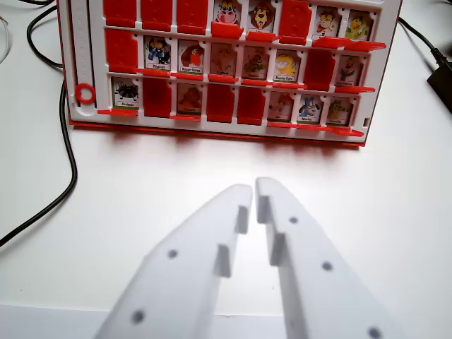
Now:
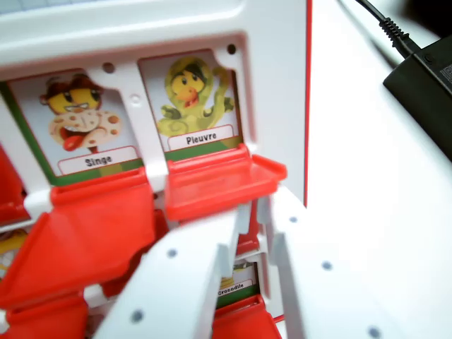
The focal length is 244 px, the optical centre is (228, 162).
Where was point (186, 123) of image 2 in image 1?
[351, 34]
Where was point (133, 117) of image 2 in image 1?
[340, 25]
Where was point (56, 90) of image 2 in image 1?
[324, 13]
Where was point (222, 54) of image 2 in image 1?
[371, 14]
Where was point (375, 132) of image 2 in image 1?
[417, 100]
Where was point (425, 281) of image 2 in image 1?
[430, 164]
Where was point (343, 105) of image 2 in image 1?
[401, 84]
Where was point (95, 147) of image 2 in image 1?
[324, 33]
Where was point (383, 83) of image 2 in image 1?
[427, 80]
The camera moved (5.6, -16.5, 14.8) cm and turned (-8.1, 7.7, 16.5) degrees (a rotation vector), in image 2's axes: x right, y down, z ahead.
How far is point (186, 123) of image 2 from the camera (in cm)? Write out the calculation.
In image 1: (351, 34)
Lens distortion: small
With the camera's turn undone = (351, 34) rotated by (8.1, -7.7, -16.5) degrees = (275, -33)
Shift in y = -33 - 123 = -156 px
Pixels from centre = -33 - 162 = -195 px
Depth = (focal length * move down - pixels from centre * move ahead) / shift = (244 * (-16.5) - (-195) * 14.8) / (-156) = (-4026 - (-2886)) / (-156) = -1140 / (-156) = 7.3 cm
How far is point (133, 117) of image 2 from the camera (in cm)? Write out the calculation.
In image 1: (340, 25)
Lens distortion: small
With the camera's turn undone = (340, 25) rotated by (8.1, -7.7, -16.5) degrees = (262, -41)
Shift in y = -41 - 117 = -158 px
Pixels from centre = -41 - 162 = -203 px
Depth = (focal length * move down - pixels from centre * move ahead) / shift = (244 * (-16.5) - (-203) * 14.8) / (-158) = (-4026 - (-3004.4)) / (-158) = -1021.6 / (-158) = 6.5 cm
